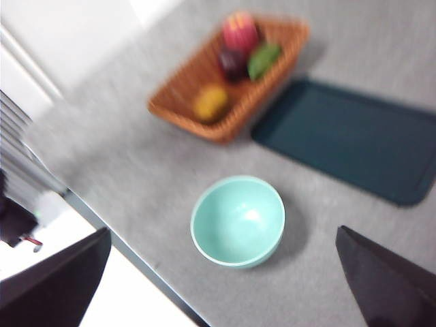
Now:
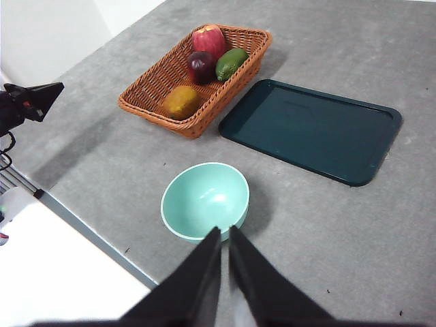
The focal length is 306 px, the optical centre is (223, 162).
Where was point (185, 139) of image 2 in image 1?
[216, 146]
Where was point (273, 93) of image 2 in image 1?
[311, 94]
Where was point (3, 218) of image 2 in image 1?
[36, 223]
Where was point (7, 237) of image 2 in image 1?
[41, 244]
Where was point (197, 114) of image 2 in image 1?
[228, 119]
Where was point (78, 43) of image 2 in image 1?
[109, 34]
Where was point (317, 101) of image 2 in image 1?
[361, 105]
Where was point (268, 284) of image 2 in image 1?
on the gripper
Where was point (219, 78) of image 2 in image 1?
[252, 79]
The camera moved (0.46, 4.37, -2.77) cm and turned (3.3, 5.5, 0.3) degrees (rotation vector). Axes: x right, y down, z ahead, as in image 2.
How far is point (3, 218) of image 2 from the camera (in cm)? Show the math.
Match in image 1: (36, 223)
Lens distortion: small
With the camera's turn undone = (36, 223) rotated by (-3.3, -5.5, -0.3) degrees = (-10, 248)
Shift in y = 248 - 218 = 30 px
Pixels from centre = 248 - 162 = 86 px
Depth = (focal length · move down - pixels from centre · move ahead) / shift = (306 · 4.37 - 86 · (-2.77)) / 30 = (1337.22 - (-238.22)) / 30 = 1575.44 / 30 = 52.5 cm
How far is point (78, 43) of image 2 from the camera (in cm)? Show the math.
Match in image 1: (109, 34)
Lens distortion: small
With the camera's turn undone = (109, 34) rotated by (-3.3, -5.5, -0.3) degrees = (77, 50)
Shift in y = 50 - 43 = 7 px, too small to triangulate
Depth ≈ 141.6 cm
